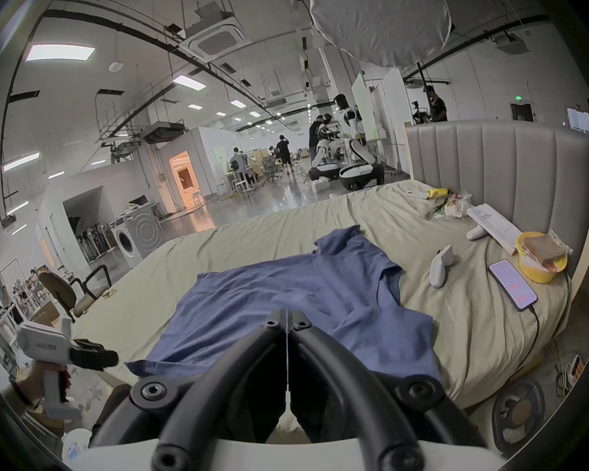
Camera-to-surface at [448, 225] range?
Roughly 0.54m
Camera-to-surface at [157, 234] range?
Roughly 2.51m
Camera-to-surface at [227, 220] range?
Roughly 3.71m
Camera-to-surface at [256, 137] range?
Roughly 6.92m
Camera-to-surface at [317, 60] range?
Roughly 4.89m
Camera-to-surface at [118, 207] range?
Roughly 5.02m
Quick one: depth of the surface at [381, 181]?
Roughly 2.76m
